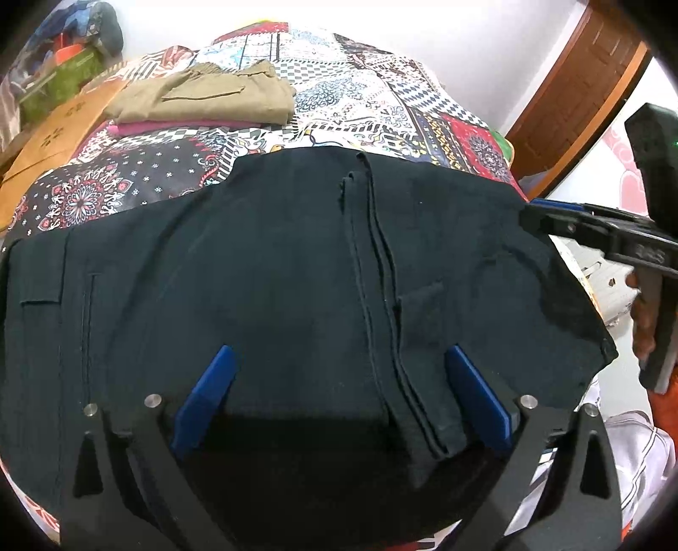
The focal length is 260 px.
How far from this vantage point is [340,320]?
0.114 metres

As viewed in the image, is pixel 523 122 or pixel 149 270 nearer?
pixel 149 270

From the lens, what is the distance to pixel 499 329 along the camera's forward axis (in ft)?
0.419

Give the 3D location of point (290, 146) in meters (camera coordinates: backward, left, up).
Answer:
(-0.250, 0.052, 0.136)

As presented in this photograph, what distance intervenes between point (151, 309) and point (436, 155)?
34.3cm

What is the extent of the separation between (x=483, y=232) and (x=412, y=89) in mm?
411

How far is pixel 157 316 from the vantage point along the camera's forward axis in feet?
0.358

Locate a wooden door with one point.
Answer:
(572, 93)

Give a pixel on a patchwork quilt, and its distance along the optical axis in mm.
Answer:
(382, 102), 326 mm

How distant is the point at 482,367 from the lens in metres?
0.083

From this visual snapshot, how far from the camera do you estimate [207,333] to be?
0.109 m

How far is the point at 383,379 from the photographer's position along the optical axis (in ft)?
0.347

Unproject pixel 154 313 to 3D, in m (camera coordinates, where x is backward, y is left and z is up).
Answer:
(-0.110, 0.097, -0.020)

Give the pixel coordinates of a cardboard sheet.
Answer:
(55, 136)

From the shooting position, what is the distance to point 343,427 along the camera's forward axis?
0.096 m

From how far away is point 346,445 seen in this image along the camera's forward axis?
94 millimetres

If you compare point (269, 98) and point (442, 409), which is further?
point (269, 98)

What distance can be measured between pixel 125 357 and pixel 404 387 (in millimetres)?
137

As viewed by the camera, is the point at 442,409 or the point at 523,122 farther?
the point at 523,122
